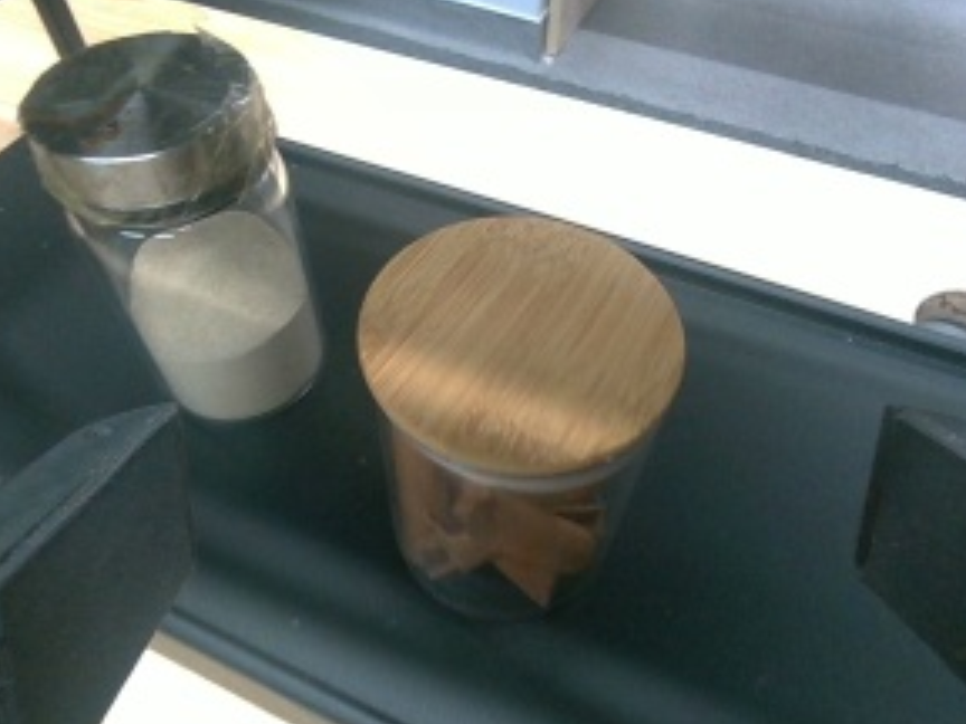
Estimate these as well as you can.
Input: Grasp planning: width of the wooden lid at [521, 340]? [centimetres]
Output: 6.5 centimetres.
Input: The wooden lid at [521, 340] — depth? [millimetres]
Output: 150 millimetres.
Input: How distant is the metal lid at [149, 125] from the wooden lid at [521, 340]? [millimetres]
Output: 98 millimetres.
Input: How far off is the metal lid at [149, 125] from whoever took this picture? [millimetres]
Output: 164 millimetres.
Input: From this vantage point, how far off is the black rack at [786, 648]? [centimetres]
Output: 20.0 centimetres.
